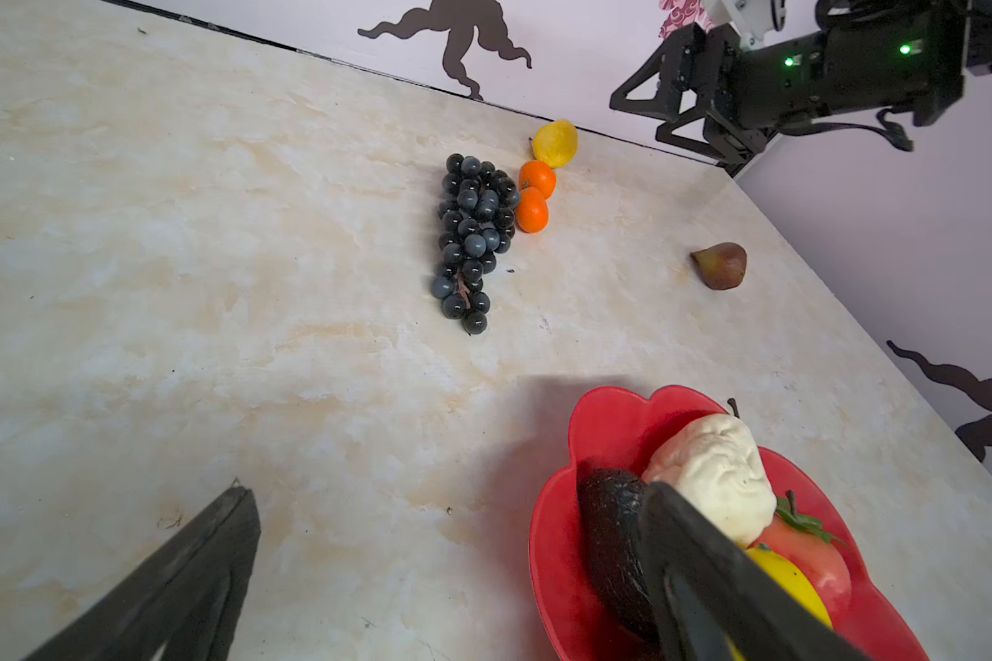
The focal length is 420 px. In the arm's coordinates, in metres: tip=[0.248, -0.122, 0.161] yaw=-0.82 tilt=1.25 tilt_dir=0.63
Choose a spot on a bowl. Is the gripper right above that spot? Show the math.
Bowl: at (550, 539)
Where the gripper would land: (336, 611)
Error right in the picture ≈ 0.102 m
Error up in the picture ≈ 0.027 m
Picture right, in the arm's axes = (cos(yaw), sin(yaw)) = (cos(-0.82), sin(-0.82)) = (0.682, -0.731)
Picture up, in the arm's axes = (-sin(yaw), cos(yaw)) = (0.731, 0.682)
Move = error right · picture right + error up · picture up = 0.102 · (0.682, -0.731) + 0.027 · (0.731, 0.682) = (0.089, -0.056) m
Goal = tip + move = (0.248, -0.122) + (0.089, -0.056) = (0.337, -0.178) m
Distance to move = √(0.089² + (-0.056)²) = 0.105 m
Lined up (within 0.02 m)? 0.105 ≥ 0.02, so no
